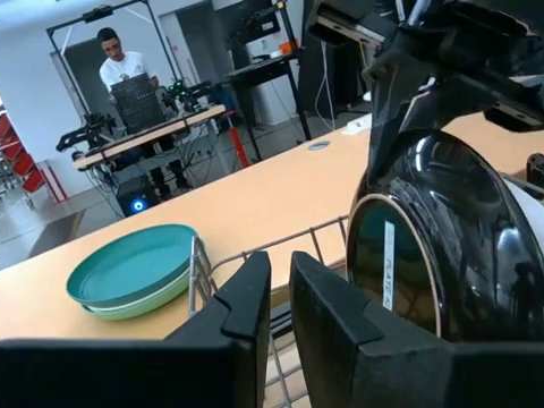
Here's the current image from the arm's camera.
is pixel (x=207, y=213) more distant from the lens than pixel (x=209, y=255)
yes
What is the depth value of pixel (x=239, y=244) in cm? Roughly is fine. Reply in plain English.
Around 74 cm.
For the log: distance between pixel (x=453, y=84) and pixel (x=168, y=28) in cm? Roughly is fine. Reply in plain English.
Just about 457 cm.
Identify the one closer to the camera: pixel (x=528, y=304) or pixel (x=168, y=28). Reply in plain English.
Pixel (x=528, y=304) is nearer.
Let me check the distance from pixel (x=209, y=255) to pixel (x=528, y=304). Report lengths in cm. Roughly is fine. Reply in plain English.
roughly 60 cm
